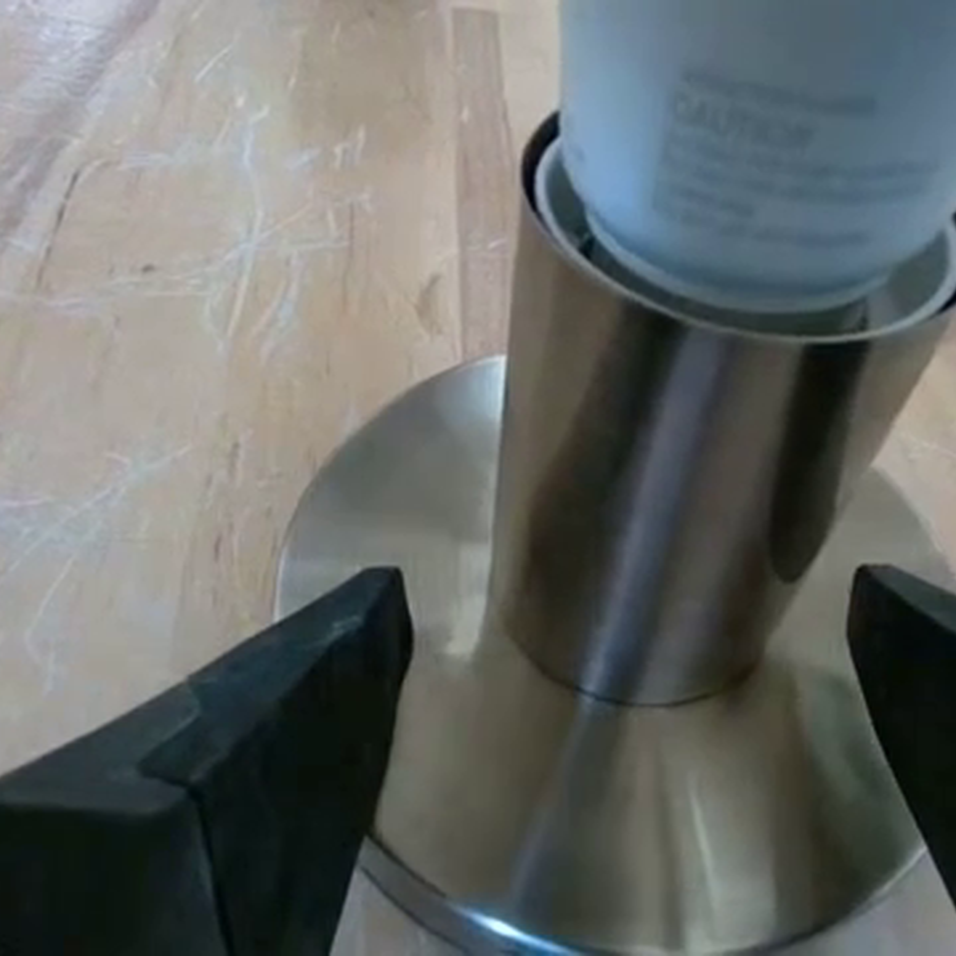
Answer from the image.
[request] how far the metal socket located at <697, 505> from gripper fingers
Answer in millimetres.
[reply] 24 mm
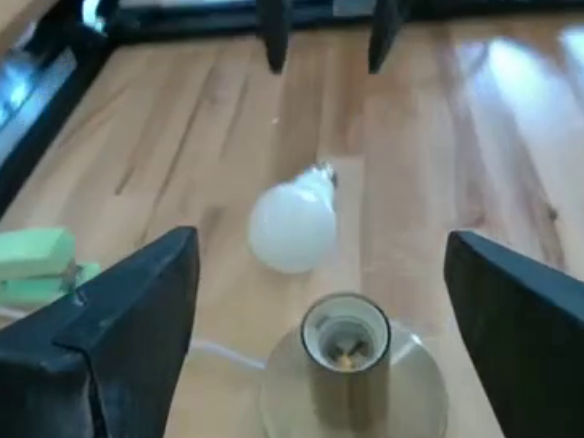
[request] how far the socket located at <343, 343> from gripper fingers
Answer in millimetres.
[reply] 141 mm
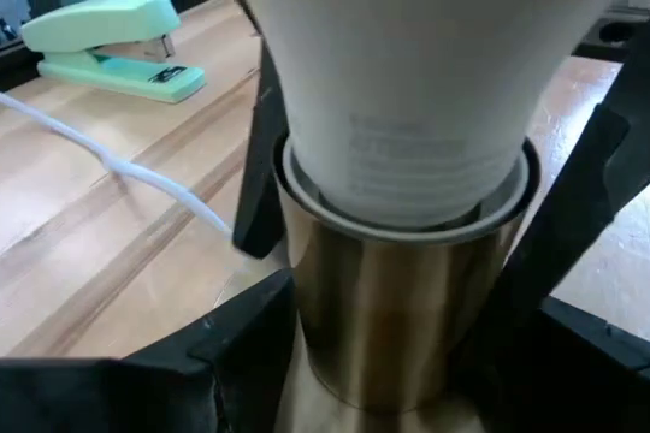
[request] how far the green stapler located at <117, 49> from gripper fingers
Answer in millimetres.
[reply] 235 mm
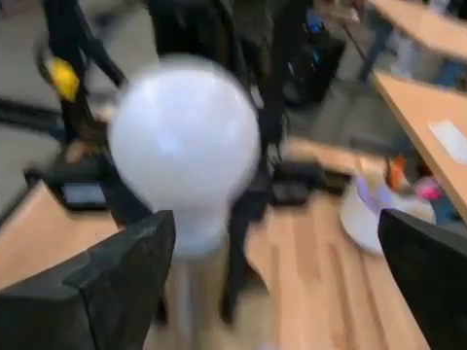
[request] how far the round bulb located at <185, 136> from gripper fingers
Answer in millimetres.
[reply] 46 mm
